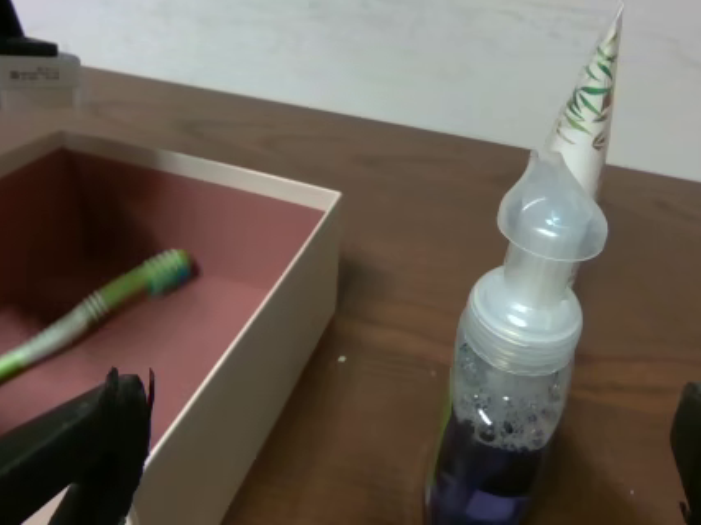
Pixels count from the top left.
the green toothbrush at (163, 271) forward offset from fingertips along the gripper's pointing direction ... 23.2 cm.
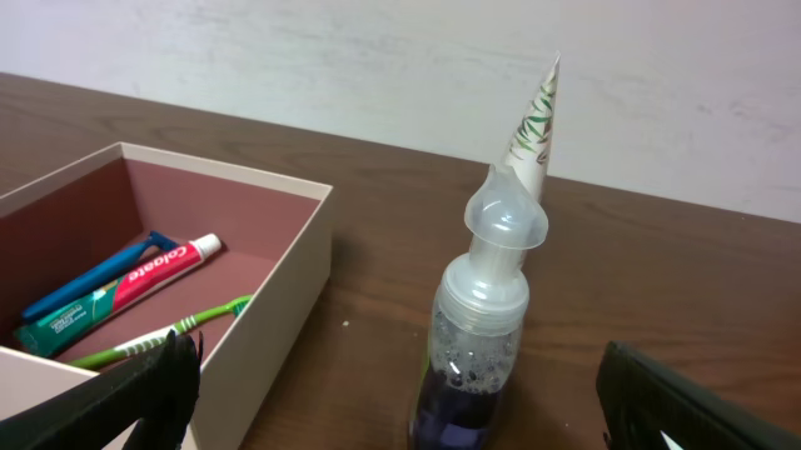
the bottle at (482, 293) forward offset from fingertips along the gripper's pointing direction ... 7.2 cm.
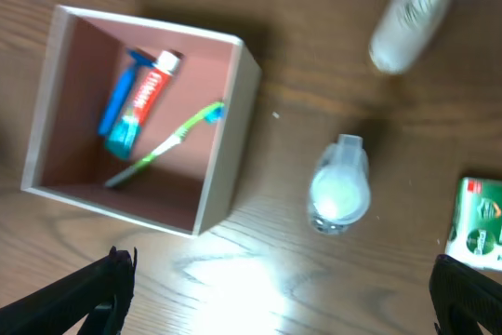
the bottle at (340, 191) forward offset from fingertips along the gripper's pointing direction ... 8.6 cm.
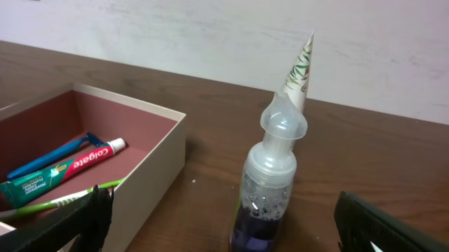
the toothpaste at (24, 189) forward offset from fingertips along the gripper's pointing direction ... 13.5 cm.
